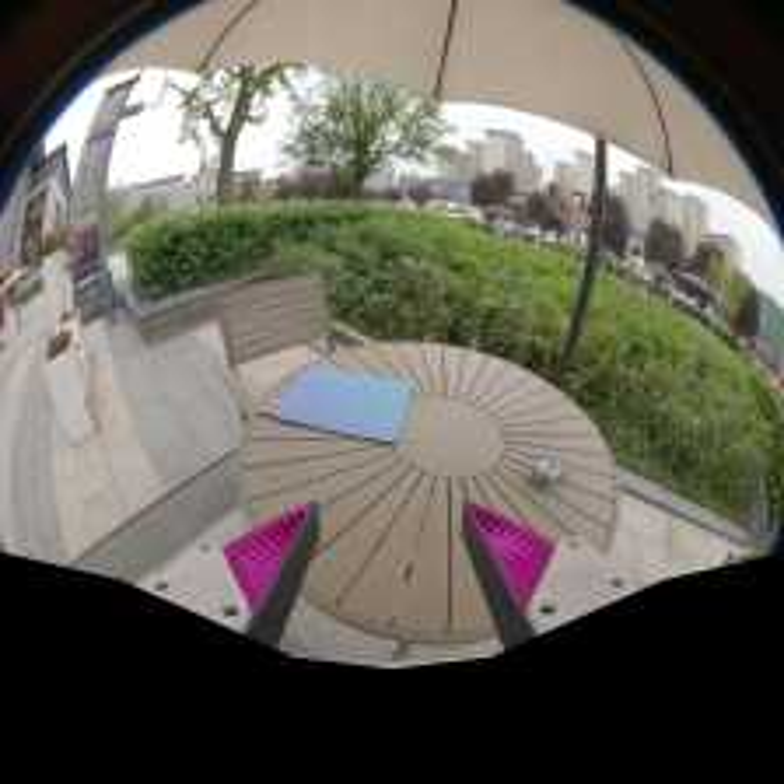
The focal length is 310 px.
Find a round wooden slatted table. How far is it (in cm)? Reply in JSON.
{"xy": [414, 491], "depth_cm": 48.0}
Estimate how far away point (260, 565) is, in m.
0.095
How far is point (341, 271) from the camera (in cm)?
255.4
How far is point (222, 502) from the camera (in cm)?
120.1
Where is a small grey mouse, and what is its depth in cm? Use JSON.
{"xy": [547, 470], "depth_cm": 50.2}
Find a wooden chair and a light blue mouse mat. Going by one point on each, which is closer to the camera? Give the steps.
Wooden chair: pixel (274, 323), depth ~ 113.2 cm
Light blue mouse mat: pixel (348, 407), depth ~ 64.2 cm
Comparison: 64.2 < 113.2
Closer to the camera: light blue mouse mat
